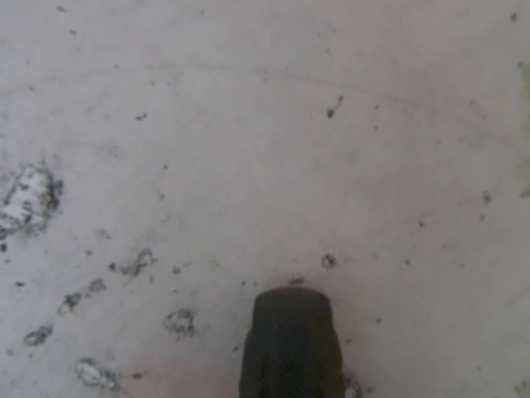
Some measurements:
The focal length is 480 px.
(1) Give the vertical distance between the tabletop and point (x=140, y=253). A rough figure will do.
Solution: It's 0 mm up.
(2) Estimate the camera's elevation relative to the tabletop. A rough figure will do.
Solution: The camera is at 92 mm.
